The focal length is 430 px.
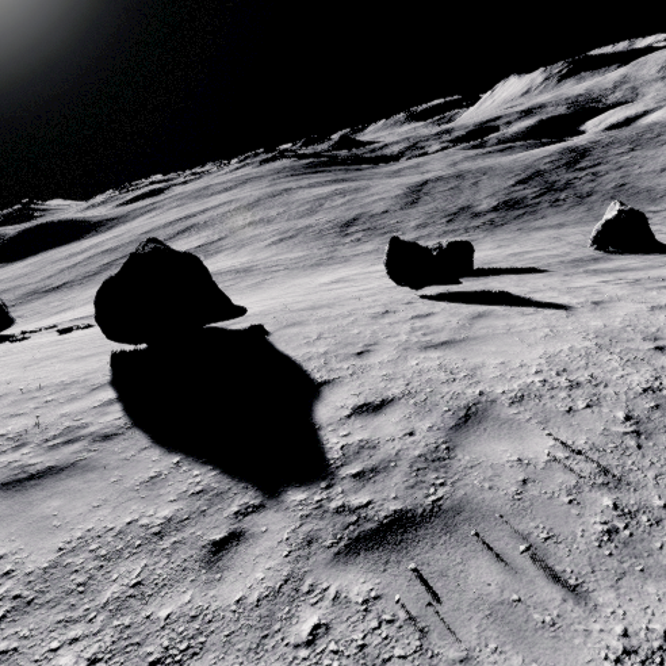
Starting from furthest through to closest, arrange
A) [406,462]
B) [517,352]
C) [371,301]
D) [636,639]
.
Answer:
[371,301] > [517,352] > [406,462] > [636,639]

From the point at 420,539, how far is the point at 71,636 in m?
2.51

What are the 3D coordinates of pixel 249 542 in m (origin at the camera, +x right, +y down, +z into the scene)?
(-0.67, 1.68, 3.61)

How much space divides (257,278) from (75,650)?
83.6ft

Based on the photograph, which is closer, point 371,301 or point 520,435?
point 520,435

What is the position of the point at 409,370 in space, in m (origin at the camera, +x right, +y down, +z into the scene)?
(1.09, 0.51, 6.26)

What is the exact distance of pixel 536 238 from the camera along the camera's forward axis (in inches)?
1132

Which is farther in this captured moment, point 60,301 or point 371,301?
point 60,301

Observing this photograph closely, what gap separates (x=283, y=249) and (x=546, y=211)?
894 inches

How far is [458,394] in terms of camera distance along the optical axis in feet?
17.4

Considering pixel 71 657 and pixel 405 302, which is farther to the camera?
pixel 405 302

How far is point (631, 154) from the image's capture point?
4547 cm

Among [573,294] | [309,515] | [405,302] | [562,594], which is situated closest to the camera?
[562,594]

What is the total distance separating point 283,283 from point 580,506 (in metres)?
21.7

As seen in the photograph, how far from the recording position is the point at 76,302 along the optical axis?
161ft

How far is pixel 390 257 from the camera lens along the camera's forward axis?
11827 mm

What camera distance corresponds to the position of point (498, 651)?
258 cm

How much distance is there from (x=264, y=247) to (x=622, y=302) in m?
39.0

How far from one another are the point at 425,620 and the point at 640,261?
16.2m

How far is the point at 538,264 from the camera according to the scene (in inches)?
694

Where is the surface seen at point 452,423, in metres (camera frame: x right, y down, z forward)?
(1.29, 0.95, 4.75)

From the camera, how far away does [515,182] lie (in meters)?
46.7

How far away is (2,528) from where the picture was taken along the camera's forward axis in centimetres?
422
